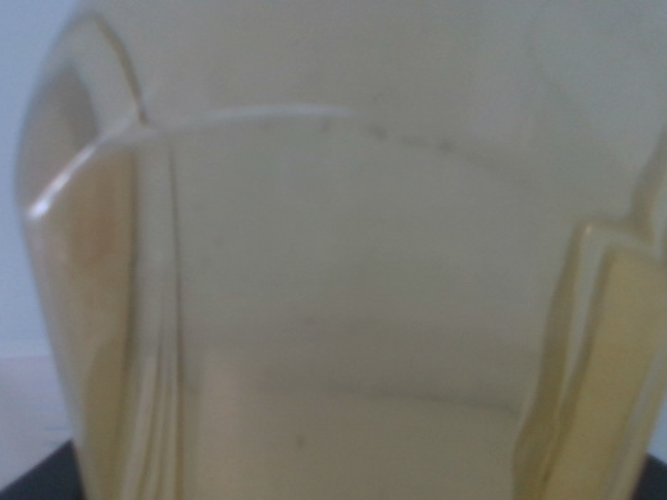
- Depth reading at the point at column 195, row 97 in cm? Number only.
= 25.8
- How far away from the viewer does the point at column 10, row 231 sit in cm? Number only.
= 39.5
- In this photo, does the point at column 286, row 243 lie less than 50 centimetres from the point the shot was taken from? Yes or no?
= Yes
